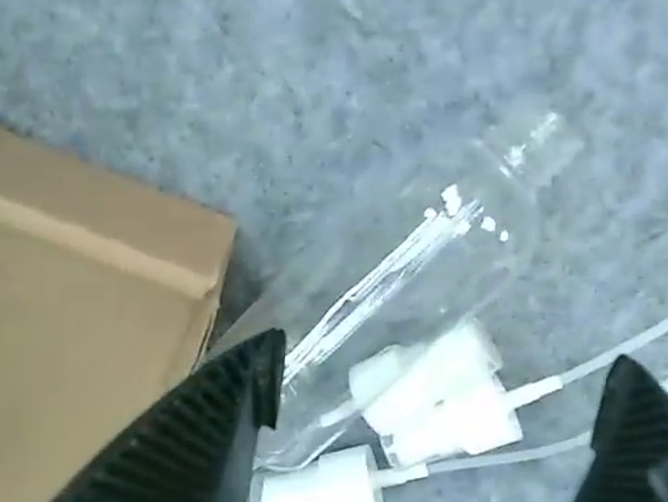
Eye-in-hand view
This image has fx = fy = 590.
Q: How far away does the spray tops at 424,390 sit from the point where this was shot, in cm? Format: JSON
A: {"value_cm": 17.4}
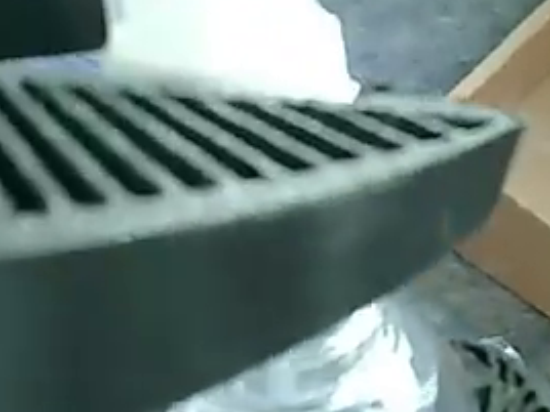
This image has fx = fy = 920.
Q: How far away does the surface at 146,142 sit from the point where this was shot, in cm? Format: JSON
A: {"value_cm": 7.3}
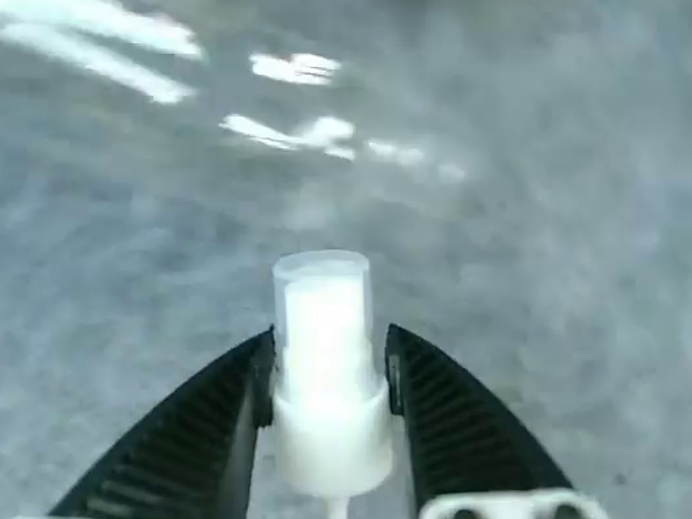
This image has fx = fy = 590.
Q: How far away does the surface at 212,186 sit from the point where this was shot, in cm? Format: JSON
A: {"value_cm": 13.2}
